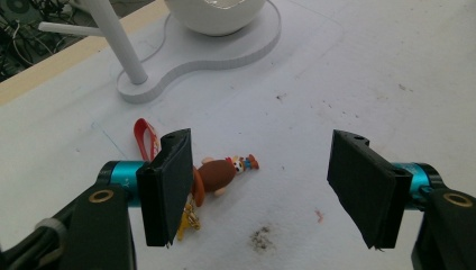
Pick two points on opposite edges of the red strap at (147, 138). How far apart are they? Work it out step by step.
Actual span ≈ 2.0 cm
Opposite edges: (137, 142), (156, 135)
Span in the image = sqrt((156 - 137)^2 + (142 - 135)^2) = 20 px
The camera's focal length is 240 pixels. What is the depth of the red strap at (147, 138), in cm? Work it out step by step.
Distance from the camera = focal length * actual span / span in the image = 240 * 2.0 / 20 = 24.0 cm
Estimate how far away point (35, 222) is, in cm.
22.4
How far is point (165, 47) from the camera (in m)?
0.324
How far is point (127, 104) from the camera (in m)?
0.293
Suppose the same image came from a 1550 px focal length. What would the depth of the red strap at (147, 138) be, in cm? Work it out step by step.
Distance from the camera = focal length * actual span / span in the image = 1550 * 2.0 / 20 = 155.0 cm
